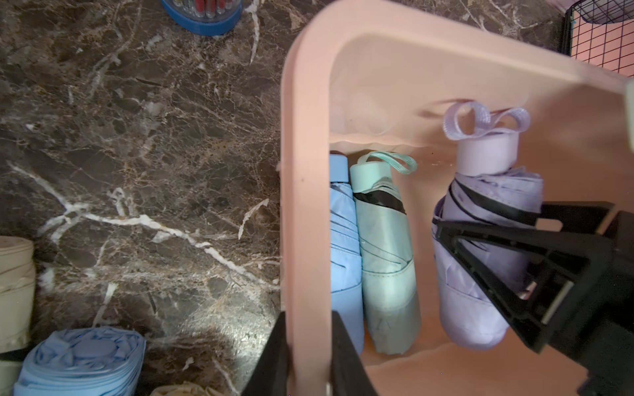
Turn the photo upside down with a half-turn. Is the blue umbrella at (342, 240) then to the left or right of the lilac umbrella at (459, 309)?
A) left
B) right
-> B) right
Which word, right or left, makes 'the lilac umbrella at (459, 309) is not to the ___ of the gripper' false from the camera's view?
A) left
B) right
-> B) right
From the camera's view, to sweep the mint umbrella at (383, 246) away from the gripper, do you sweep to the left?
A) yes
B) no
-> B) no
